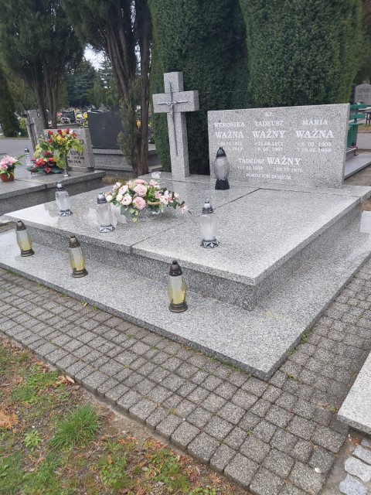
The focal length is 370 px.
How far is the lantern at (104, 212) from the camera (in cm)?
314.7
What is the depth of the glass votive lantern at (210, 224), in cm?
263.5
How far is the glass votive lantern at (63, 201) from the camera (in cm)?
373.3
